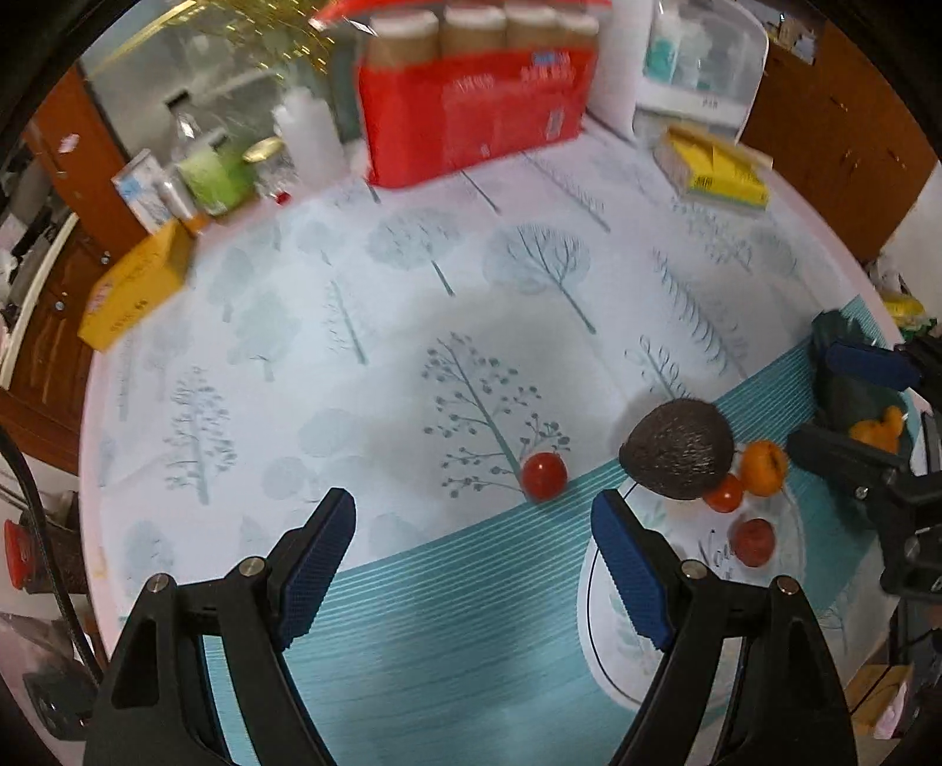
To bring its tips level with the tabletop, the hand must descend 0.084 meters.
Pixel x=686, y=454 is 0.051 meters above the tabletop.
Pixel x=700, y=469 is 0.047 meters above the tabletop.
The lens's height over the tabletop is 0.218 meters.
